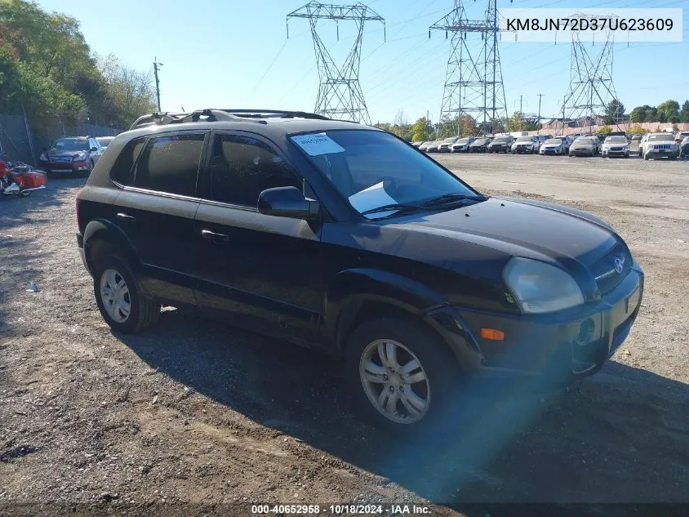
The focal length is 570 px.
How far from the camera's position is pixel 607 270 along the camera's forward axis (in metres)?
3.33

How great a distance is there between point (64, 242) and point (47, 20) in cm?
4822

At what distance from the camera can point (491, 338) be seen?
2.92 meters

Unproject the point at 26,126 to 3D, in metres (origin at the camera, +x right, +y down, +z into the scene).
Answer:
(-14.49, -6.03, 26.18)

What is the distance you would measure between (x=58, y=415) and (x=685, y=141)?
146 ft

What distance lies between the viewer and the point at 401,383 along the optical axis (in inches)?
130

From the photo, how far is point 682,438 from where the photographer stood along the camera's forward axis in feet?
11.0

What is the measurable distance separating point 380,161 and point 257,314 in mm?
1426

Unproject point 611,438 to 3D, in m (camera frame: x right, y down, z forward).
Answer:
(1.56, 1.05, 3.35)

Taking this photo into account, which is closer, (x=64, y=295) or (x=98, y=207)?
(x=98, y=207)

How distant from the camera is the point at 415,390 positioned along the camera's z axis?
330 centimetres

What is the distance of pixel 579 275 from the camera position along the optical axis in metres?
3.03

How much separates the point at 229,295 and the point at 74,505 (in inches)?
65.9

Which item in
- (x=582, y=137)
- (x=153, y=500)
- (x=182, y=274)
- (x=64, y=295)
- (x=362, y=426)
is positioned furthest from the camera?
(x=582, y=137)

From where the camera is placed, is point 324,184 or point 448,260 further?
point 324,184

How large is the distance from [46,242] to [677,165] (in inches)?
1206

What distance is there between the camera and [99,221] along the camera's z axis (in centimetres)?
509

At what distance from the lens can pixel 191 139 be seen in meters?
4.48

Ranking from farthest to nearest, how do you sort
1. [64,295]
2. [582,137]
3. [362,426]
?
[582,137] → [64,295] → [362,426]

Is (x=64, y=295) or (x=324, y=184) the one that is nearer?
(x=324, y=184)

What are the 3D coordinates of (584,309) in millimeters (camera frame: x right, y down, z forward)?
(1252, 263, 2989)

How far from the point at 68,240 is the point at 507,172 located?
20.0 meters

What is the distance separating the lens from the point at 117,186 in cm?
507
